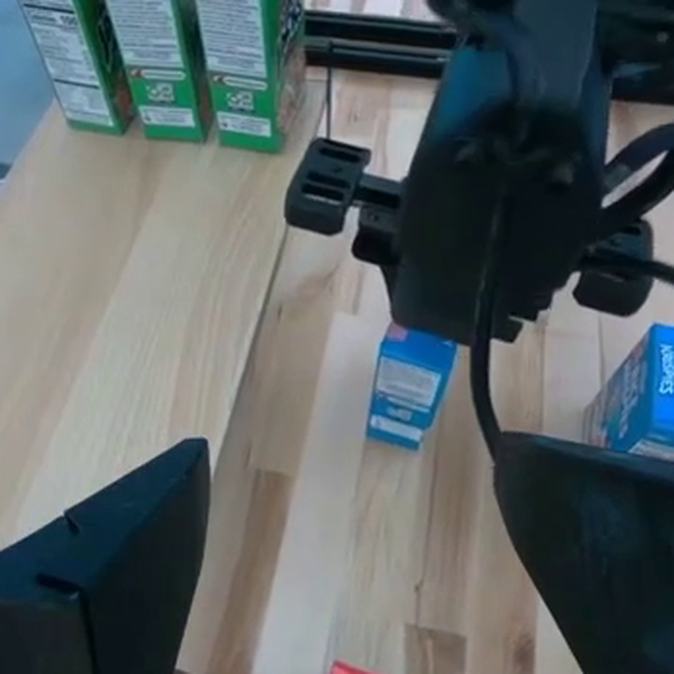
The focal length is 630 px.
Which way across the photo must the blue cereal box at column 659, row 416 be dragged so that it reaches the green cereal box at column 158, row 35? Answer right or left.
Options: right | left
left
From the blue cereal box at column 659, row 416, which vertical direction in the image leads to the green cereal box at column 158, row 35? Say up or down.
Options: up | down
up
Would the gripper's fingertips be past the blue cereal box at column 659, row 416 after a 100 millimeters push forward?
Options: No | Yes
No
